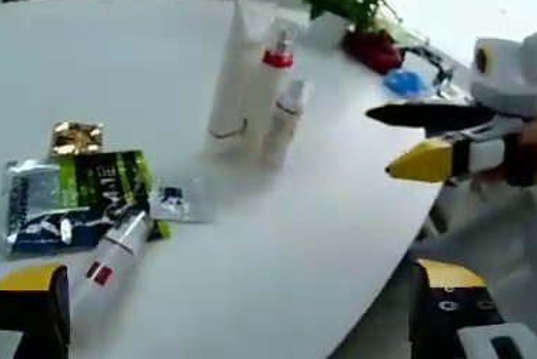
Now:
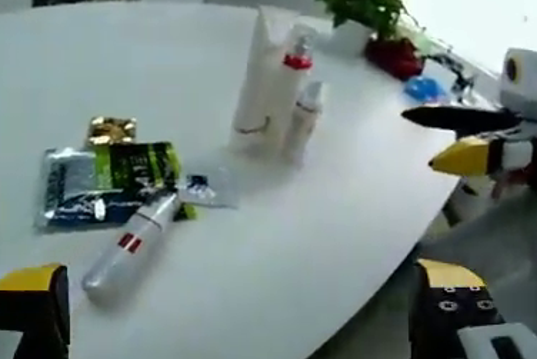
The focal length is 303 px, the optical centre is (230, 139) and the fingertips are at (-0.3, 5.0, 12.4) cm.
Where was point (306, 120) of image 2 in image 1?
[287, 123]
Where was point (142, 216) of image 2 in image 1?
[109, 240]
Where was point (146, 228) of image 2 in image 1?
[114, 253]
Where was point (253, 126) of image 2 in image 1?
[230, 130]
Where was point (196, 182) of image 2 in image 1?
[169, 195]
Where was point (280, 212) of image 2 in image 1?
[261, 225]
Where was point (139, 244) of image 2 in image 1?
[108, 274]
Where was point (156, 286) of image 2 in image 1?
[132, 316]
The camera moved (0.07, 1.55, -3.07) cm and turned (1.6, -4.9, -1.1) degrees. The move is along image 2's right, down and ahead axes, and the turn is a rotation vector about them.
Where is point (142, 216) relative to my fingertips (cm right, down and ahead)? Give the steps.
Same point in image 1: (109, 240)
Lens distortion: too large to triangulate
Estimated depth ≈ 24.1 cm
Right of the camera ≈ -7.4 cm
Down from the camera ≈ 6.5 cm
From the fingertips = (right, down, depth) − fingertips = (-7.4, 6.5, 24.1) − (-0.3, 5.0, 12.4) = (-7.1, 1.5, 11.7) cm
Would closing now pinch that exact spot? no
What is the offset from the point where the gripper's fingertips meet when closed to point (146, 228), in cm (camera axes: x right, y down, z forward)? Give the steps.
Same point in image 1: (114, 253)
Lens distortion: too large to triangulate
Estimated depth ≈ 23.3 cm
Right of the camera ≈ -6.8 cm
Down from the camera ≈ 7.2 cm
From the fingertips = (right, down, depth) − fingertips = (-6.8, 7.2, 23.3) − (-0.3, 5.0, 12.4) = (-6.5, 2.2, 10.9) cm
Would closing now pinch that exact spot? no
